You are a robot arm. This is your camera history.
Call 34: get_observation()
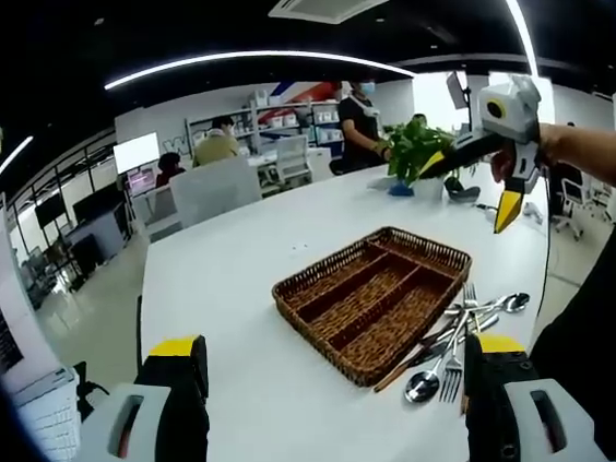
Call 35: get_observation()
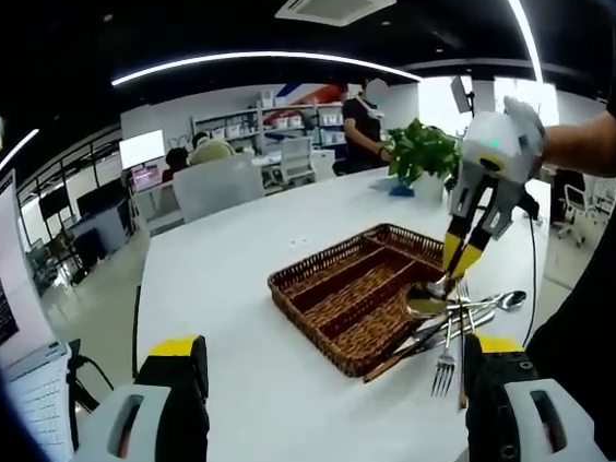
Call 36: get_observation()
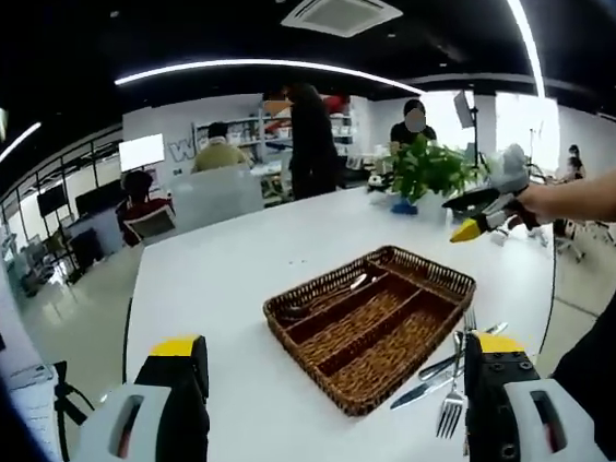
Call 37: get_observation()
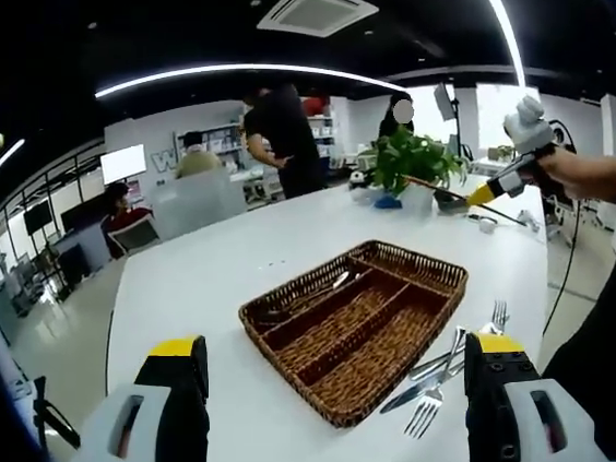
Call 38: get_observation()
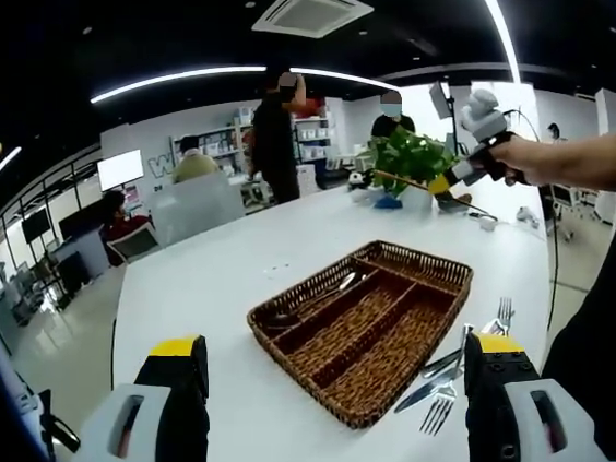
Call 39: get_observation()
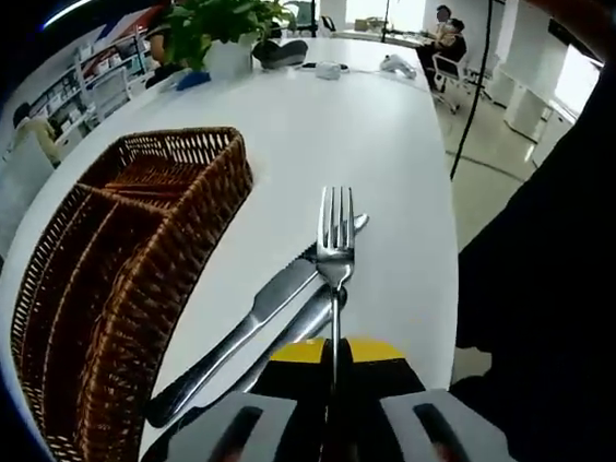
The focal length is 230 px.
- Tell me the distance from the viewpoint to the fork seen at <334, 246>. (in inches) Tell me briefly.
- The depth of the fork seen at <334, 246> is 6.0 in.
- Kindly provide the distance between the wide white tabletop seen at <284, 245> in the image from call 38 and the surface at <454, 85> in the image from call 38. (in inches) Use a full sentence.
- The straight-line distance between the wide white tabletop seen at <284, 245> in the image from call 38 and the surface at <454, 85> in the image from call 38 is 224.8 in.
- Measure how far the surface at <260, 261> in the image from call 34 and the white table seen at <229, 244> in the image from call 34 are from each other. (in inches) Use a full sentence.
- The vector from the surface at <260, 261> in the image from call 34 to the white table seen at <229, 244> in the image from call 34 has a length of 7.7 in.
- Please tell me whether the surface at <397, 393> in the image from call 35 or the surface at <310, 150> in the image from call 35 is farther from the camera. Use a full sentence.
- Of the surface at <397, 393> in the image from call 35 and the surface at <310, 150> in the image from call 35, the one with the larger depth is the surface at <310, 150> in the image from call 35.
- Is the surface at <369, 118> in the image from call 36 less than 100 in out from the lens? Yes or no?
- no
